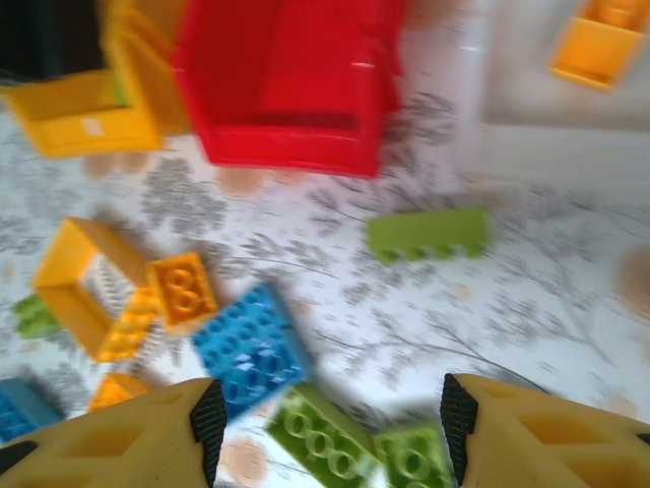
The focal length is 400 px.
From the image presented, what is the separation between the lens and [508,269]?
221mm

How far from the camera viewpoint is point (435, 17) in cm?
25.9

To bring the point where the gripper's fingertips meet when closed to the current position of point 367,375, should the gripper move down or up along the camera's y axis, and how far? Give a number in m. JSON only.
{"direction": "down", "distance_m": 0.043}

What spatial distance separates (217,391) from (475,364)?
17.1 centimetres

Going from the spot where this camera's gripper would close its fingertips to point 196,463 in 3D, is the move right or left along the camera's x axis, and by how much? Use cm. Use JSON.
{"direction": "left", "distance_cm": 2.7}

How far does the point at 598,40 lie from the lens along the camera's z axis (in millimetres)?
187

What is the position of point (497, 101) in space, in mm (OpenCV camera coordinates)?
(101, -85, 236)

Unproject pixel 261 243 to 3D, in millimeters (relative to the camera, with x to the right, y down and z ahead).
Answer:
(-46, 0, 276)

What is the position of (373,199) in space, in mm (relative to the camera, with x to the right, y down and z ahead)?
(29, -28, 254)

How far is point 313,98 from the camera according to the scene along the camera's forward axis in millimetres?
277

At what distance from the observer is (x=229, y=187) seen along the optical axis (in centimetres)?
29.3

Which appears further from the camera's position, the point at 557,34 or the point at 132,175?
the point at 132,175

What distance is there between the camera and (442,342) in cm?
22.6

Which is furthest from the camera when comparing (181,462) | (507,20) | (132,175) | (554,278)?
(132,175)

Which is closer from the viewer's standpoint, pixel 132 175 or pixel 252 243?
pixel 252 243

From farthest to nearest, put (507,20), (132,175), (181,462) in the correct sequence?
(132,175) → (507,20) → (181,462)

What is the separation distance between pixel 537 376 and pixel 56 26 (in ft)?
1.017

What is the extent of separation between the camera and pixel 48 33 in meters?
0.200

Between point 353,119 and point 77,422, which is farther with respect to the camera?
point 353,119

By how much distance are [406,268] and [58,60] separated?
22.1 centimetres

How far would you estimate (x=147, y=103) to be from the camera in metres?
0.246

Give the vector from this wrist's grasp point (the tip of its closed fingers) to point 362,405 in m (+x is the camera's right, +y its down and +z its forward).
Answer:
(0.019, 0.061, 0.143)

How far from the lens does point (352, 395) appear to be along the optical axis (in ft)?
0.782

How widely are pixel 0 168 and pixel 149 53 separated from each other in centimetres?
26.5

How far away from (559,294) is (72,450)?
221 millimetres

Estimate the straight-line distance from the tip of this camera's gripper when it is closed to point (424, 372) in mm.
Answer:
149

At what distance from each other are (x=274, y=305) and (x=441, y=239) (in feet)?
0.356
